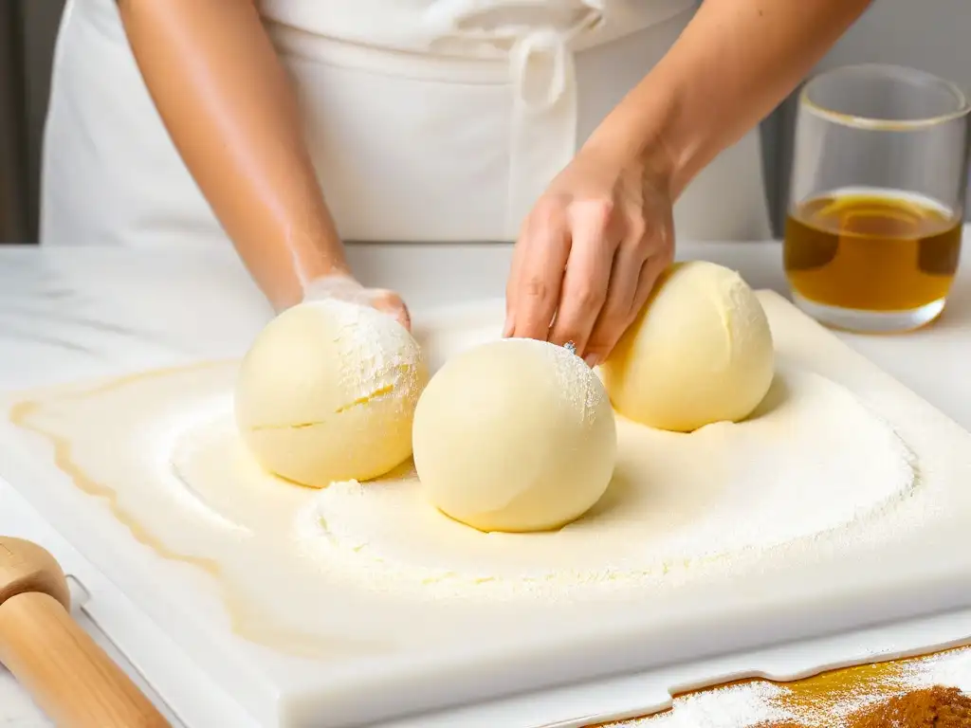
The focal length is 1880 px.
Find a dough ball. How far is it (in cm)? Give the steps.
Position in the image: (515, 436)
Edge pixels: (413, 442), (615, 432)
Size in the image = sqrt((615 - 413)**2 + (442 - 432)**2) = 202 px
Actual size ~ 9.5 cm
Depth = focal length * actual size / size in the image = 1880 * 9.5 / 202 = 88.4 cm
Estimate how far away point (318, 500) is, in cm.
91.0
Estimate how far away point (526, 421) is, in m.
0.874
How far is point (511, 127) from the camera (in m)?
1.176
